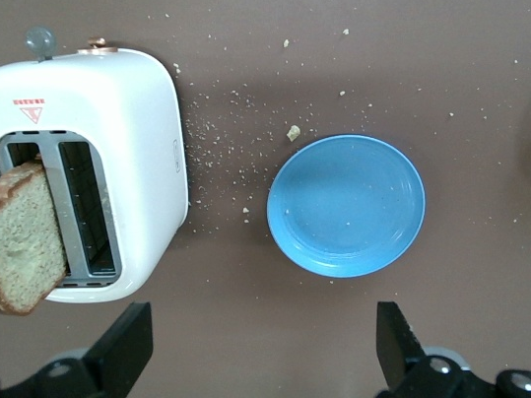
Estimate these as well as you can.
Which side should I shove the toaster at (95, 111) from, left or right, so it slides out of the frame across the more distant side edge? left
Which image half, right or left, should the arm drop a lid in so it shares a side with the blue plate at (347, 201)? right
